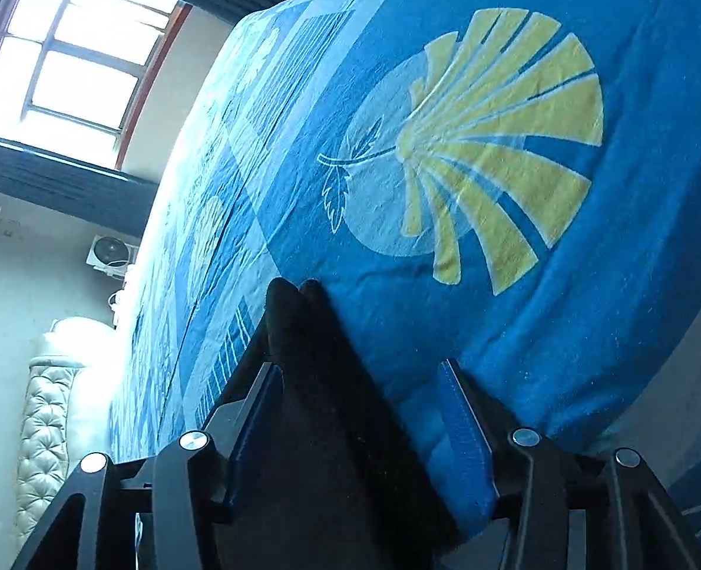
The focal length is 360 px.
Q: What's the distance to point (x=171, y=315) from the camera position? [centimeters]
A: 47.3
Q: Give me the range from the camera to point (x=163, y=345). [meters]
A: 0.495
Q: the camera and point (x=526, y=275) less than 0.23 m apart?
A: yes
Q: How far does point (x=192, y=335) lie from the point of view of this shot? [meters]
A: 0.348
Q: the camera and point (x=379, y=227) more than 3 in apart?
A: yes
